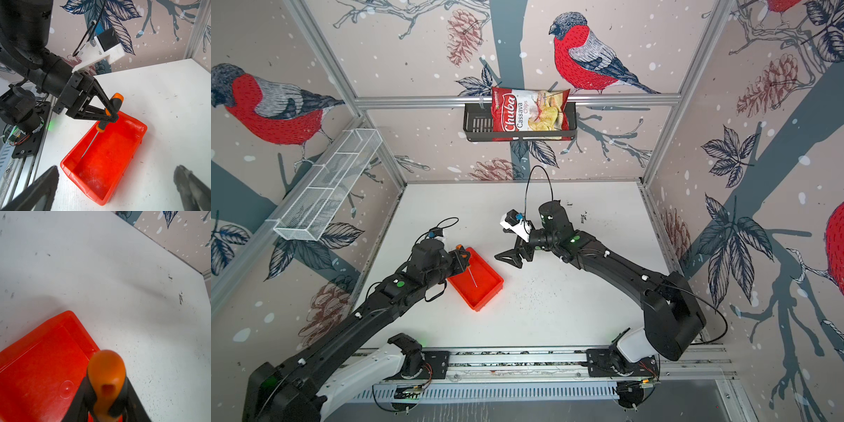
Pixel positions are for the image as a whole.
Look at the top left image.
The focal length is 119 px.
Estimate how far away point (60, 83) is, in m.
0.182
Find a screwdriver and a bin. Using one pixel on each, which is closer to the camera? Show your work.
Screwdriver: at (114, 104), depth ≈ 22.3 cm
Bin: at (143, 128), depth ≈ 31.9 cm
Depths: 22.3 < 31.9
Closer to the camera: screwdriver
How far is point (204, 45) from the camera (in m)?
0.593
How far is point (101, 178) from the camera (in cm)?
29.7
